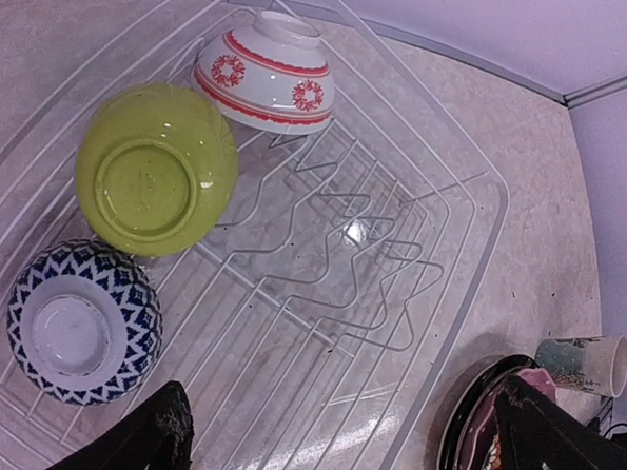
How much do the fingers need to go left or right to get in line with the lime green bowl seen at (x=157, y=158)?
left by 3.8 in

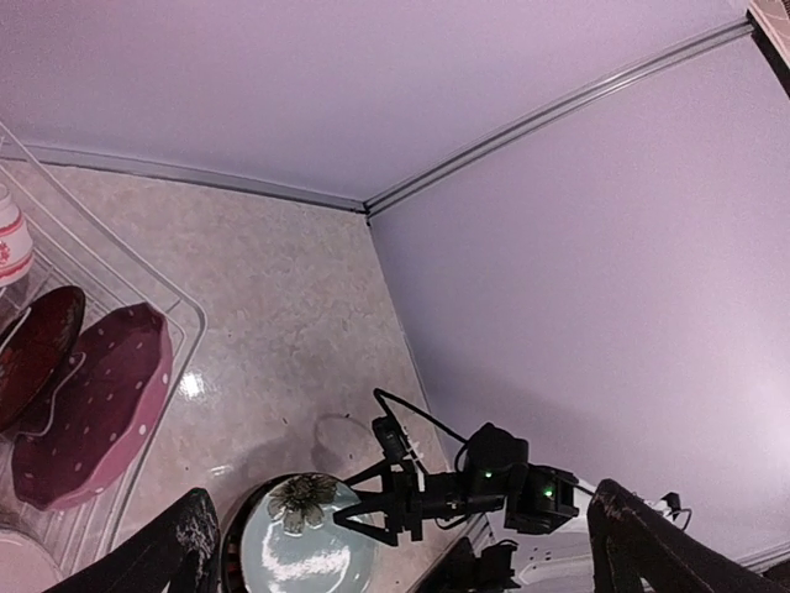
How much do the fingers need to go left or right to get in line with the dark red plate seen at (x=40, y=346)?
left by 11.2 in

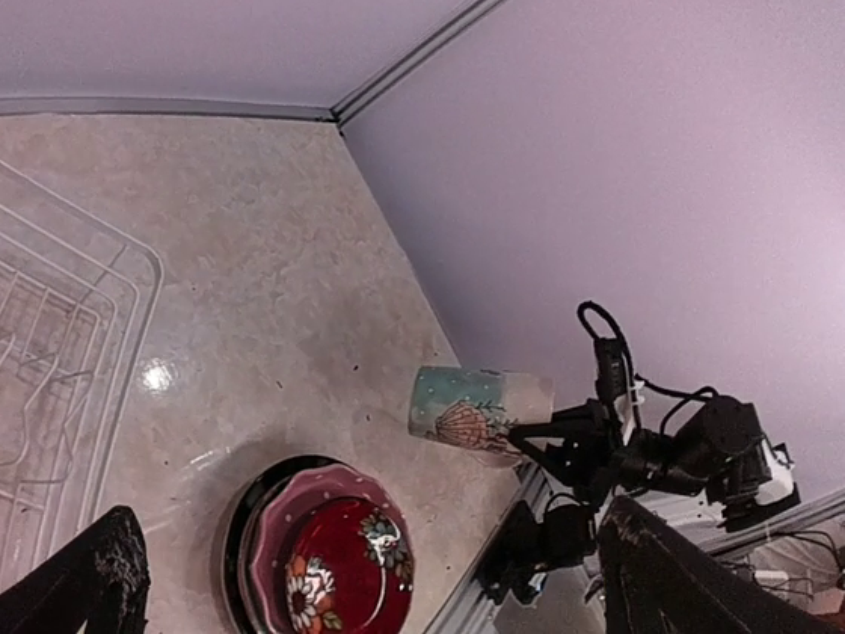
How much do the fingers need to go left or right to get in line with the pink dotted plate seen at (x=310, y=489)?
left by 1.9 in

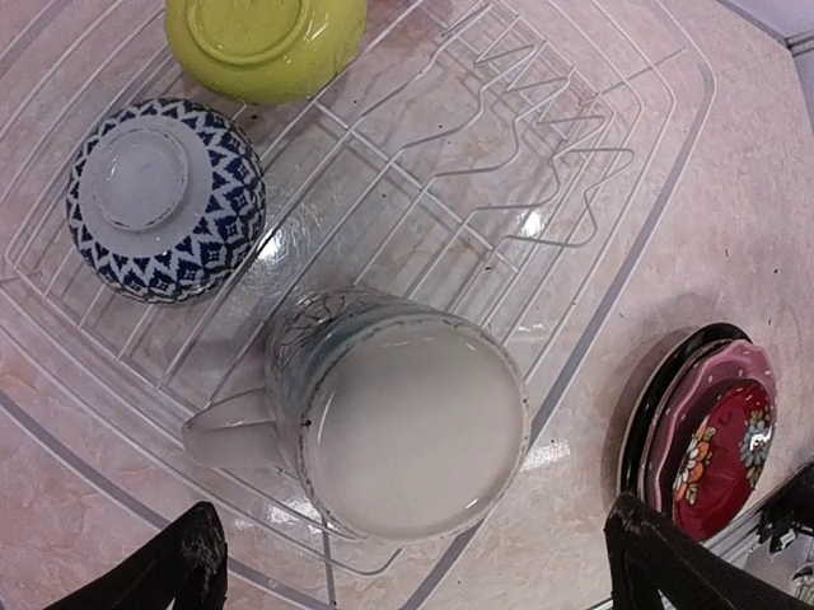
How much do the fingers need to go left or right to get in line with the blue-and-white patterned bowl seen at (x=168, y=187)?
left by 4.2 in

